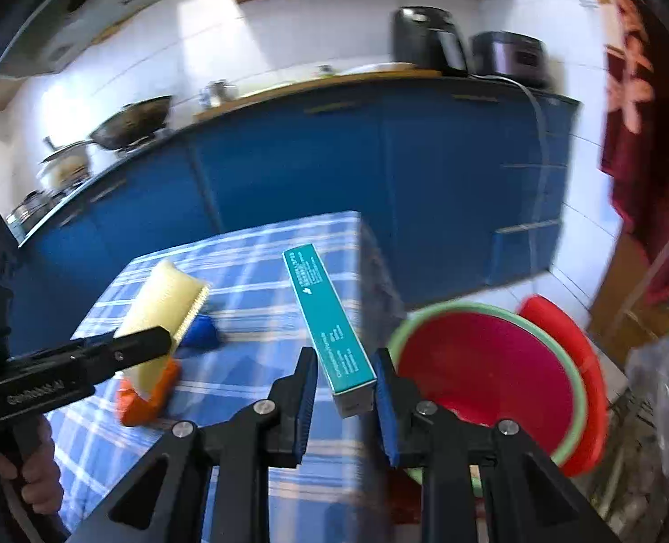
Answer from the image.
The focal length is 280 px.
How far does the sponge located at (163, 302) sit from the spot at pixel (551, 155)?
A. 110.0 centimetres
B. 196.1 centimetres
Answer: A.
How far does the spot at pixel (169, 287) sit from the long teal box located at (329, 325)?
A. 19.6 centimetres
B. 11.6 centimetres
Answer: B.
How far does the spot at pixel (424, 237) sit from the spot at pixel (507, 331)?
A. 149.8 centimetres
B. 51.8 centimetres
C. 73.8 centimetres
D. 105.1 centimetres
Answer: B.
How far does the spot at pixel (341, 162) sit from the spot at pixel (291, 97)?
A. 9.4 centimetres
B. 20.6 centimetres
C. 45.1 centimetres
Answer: B.
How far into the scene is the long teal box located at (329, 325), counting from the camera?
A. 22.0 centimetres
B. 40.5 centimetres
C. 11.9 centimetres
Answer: C.
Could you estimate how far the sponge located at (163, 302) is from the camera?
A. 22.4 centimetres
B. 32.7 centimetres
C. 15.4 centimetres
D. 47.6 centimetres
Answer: C.
